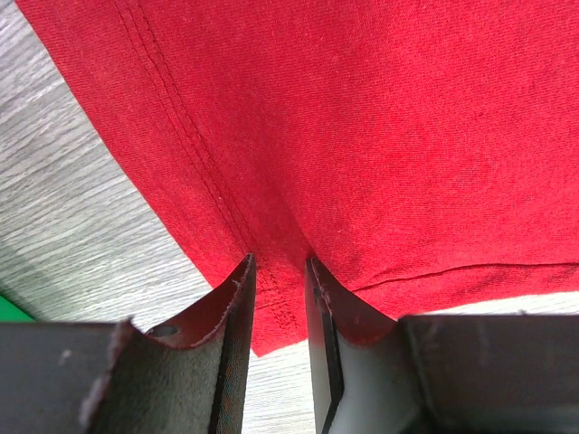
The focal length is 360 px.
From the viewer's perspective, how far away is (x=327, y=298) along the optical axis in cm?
9.6

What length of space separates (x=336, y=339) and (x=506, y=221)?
0.304 ft

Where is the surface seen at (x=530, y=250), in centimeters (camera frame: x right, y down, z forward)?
(9.0, 1.2, 13.2)

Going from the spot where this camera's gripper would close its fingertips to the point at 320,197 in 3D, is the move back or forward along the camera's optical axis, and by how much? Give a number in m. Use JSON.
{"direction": "back", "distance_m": 0.019}

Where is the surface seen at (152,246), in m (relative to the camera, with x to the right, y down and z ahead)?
(-0.061, 0.012, 0.156)

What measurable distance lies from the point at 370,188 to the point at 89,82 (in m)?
0.101

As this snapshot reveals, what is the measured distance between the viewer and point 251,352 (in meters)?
0.195

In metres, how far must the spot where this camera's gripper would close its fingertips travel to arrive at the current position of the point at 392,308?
0.053

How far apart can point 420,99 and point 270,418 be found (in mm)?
220

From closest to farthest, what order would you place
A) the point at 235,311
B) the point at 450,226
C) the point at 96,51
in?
the point at 235,311
the point at 96,51
the point at 450,226

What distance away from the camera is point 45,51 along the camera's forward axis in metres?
0.112

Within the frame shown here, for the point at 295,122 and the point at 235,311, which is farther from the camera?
the point at 295,122

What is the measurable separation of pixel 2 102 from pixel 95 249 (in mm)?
67

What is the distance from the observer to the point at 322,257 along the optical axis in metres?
0.146

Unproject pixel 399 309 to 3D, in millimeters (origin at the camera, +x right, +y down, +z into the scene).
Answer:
(48, 40, 156)

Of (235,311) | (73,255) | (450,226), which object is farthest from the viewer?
(73,255)

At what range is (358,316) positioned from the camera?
0.274ft

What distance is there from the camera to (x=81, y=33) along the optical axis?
10.6 centimetres

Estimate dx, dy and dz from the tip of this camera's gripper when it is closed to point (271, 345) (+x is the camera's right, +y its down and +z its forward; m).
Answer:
(-0.006, 0.046, 0.030)

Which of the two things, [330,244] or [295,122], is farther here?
[330,244]

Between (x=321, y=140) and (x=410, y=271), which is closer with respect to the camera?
(x=321, y=140)

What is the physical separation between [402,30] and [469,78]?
0.082 feet

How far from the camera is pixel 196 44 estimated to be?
106 millimetres

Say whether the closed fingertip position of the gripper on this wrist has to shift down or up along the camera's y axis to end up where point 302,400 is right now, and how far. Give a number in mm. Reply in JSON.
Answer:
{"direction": "down", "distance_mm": 94}

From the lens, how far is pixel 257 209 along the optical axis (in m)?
0.138

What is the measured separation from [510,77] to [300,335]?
0.135 metres

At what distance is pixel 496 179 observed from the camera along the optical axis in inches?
4.72
